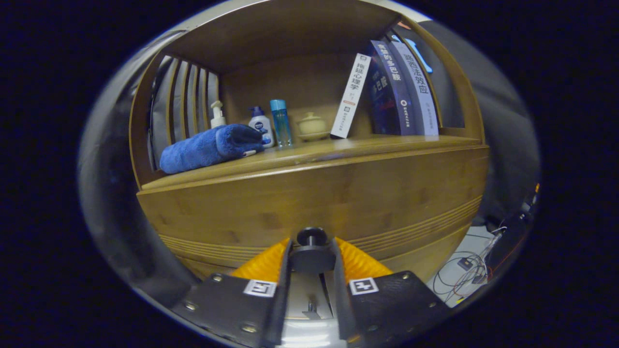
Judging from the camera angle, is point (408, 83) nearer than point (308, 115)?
Yes

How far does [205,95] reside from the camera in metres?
0.316

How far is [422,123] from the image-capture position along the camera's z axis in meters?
0.214

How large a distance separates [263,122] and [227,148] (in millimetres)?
236

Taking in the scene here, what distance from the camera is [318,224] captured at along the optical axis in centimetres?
13.7

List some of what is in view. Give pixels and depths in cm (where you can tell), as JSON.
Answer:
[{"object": "soft rolled blue towel", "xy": [210, 146], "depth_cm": 18.2}, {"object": "small dark round knob", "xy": [312, 236], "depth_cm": 13.4}, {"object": "squat ceramic jar", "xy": [312, 126], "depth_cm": 36.3}, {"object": "wooden tabletop", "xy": [338, 147]}]

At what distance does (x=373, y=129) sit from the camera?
42.6 cm

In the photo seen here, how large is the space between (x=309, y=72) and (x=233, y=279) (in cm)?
57.0

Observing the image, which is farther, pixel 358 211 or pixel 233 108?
pixel 233 108

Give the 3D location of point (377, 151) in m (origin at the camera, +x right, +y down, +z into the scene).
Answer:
(0.056, -0.029, 0.128)

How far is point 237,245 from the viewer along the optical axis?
0.473 feet

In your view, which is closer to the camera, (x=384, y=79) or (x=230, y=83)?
(x=384, y=79)

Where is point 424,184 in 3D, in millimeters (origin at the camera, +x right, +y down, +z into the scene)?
(110, 4, 129)

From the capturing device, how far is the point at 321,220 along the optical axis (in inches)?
5.35

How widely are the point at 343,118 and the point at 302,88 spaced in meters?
0.240

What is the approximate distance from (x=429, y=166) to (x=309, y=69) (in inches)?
19.51

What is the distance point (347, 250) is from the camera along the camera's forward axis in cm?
11.7

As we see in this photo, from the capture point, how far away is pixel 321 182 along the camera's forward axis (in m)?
0.126
